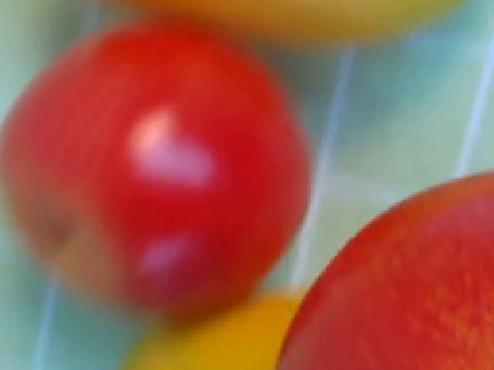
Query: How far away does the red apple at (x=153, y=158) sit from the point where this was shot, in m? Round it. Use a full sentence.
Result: In camera coordinates, the red apple at (x=153, y=158) has a depth of 0.22 meters.
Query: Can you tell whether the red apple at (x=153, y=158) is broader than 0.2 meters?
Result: no
